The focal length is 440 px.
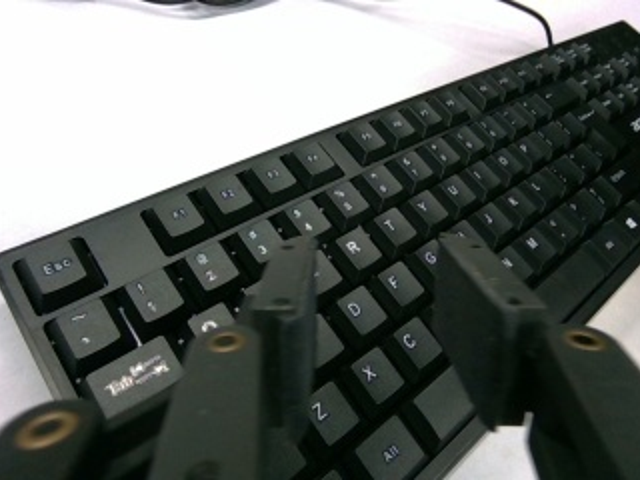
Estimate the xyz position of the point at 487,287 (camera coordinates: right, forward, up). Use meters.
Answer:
(0.031, 0.080, -0.009)

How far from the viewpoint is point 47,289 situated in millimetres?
125

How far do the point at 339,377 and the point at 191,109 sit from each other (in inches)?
5.53

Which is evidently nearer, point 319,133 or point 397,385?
point 397,385

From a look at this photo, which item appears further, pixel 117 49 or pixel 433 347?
pixel 117 49

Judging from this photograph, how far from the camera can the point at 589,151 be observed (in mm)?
221

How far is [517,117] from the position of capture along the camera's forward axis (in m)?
0.219

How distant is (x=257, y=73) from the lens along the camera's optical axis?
228 millimetres

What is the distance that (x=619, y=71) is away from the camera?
27.5 cm

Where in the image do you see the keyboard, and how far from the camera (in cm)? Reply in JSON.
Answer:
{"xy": [399, 249], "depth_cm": 16.1}

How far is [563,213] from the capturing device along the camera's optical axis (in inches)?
7.53

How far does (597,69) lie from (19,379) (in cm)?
33.5

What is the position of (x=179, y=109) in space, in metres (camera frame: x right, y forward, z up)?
(-0.064, 0.202, 0.060)

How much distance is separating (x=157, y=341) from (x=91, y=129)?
108 millimetres

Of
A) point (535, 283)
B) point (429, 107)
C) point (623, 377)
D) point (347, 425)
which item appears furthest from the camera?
point (429, 107)

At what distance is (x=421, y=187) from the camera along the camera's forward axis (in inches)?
7.13

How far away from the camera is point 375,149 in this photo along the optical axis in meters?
0.182

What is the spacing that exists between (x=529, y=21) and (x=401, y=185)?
25.1cm
